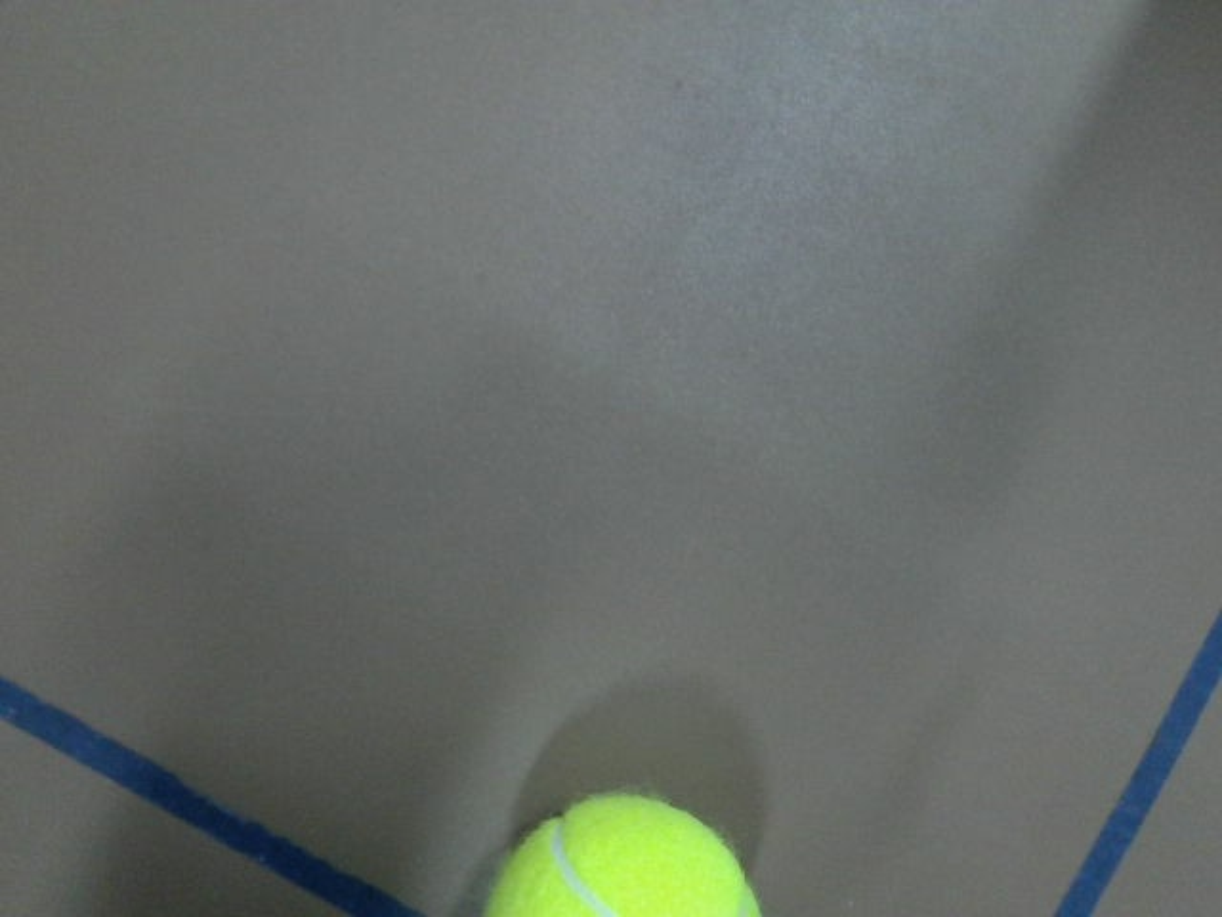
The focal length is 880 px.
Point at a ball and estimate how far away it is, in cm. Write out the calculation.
Pixel: (621, 854)
Edges: (510, 855), (734, 855)
Size in pixels = 734 − 510 = 224 px
Actual size ≈ 5.5 cm
Distance from the camera = focal length × actual size / size in pixels = 880 × 5.5 / 224 = 21.6 cm
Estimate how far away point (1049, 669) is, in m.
0.259
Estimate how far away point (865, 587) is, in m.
0.256
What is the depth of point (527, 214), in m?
0.251
